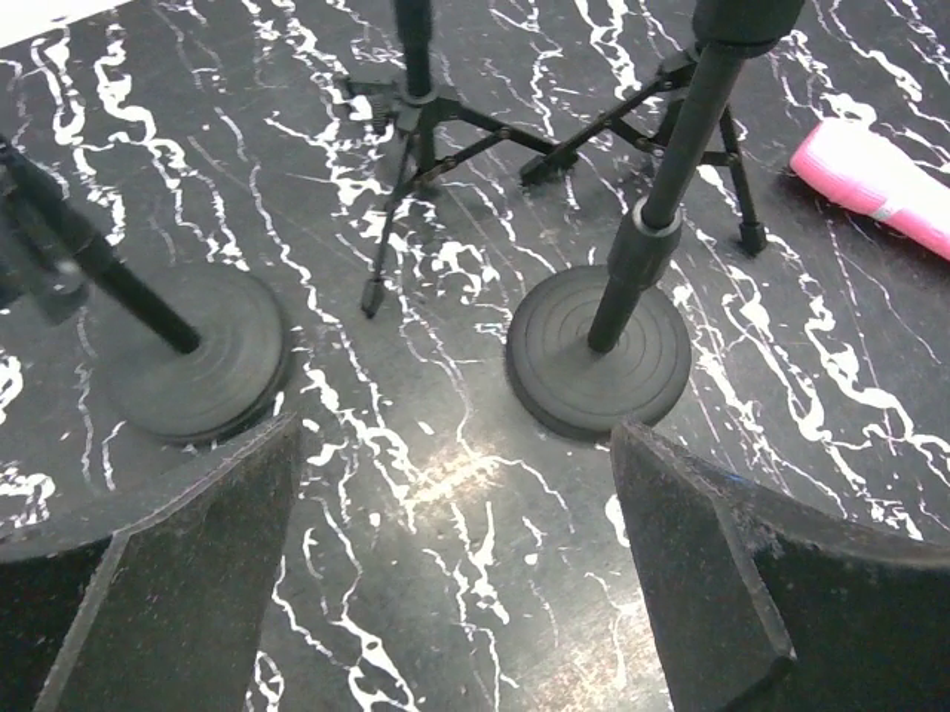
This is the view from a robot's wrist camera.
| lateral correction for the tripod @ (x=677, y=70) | right |
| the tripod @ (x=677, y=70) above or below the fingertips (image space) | above |
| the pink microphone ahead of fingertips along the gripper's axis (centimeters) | 25.0 |
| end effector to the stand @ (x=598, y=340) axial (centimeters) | 14.0 |
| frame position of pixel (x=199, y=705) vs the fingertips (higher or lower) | lower |
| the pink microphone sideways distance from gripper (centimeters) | right: 24.5 |
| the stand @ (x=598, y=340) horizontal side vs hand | right |
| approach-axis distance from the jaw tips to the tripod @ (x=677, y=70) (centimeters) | 24.6 |
